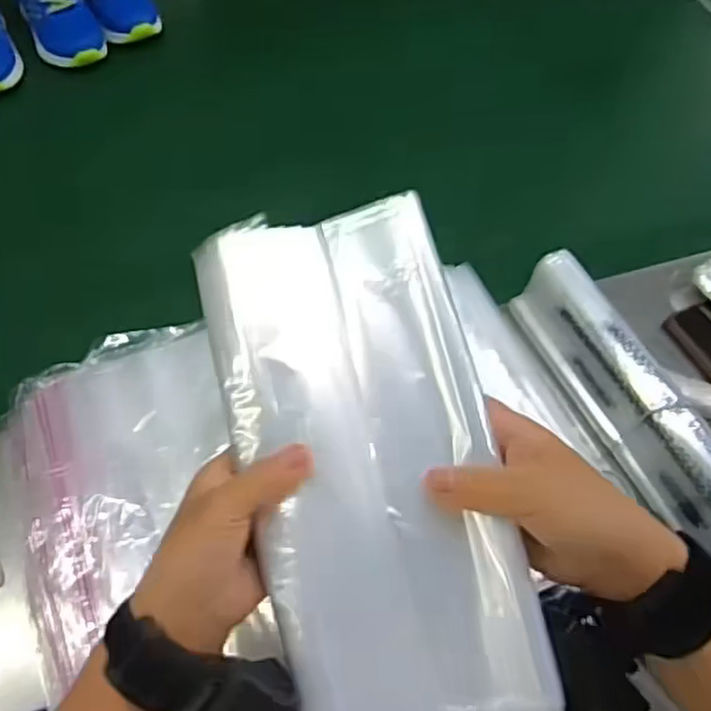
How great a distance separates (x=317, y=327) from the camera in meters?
0.371

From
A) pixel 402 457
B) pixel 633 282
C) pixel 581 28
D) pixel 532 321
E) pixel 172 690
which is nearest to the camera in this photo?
pixel 172 690

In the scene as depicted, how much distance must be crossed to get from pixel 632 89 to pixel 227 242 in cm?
96.5

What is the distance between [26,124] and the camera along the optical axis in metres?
0.798

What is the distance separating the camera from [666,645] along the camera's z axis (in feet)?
1.081

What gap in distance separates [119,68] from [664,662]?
35.34 inches

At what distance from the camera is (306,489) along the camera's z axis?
341mm

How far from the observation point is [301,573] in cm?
33.2

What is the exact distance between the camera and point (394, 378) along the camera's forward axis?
37.4 centimetres

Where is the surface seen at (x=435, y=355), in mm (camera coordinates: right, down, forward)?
(41, 2, 370)

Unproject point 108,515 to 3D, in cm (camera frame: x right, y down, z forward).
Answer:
(-18.1, 11.8, 45.2)

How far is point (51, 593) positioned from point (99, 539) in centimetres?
4.9

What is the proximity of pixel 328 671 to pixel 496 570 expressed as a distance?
0.325 feet

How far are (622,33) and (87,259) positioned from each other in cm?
89.6

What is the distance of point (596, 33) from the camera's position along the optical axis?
114.4 cm

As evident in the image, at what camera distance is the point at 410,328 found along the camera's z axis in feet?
1.239

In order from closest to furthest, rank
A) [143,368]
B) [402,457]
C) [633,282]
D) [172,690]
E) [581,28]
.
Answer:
1. [172,690]
2. [402,457]
3. [143,368]
4. [633,282]
5. [581,28]

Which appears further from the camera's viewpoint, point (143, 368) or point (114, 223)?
point (114, 223)

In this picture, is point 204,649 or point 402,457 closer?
point 204,649

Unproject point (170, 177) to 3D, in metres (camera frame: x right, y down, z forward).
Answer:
(-0.250, -0.233, 0.867)

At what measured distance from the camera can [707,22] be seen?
3.439 feet

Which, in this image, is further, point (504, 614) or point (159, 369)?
point (159, 369)

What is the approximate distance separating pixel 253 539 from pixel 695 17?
1.072 m
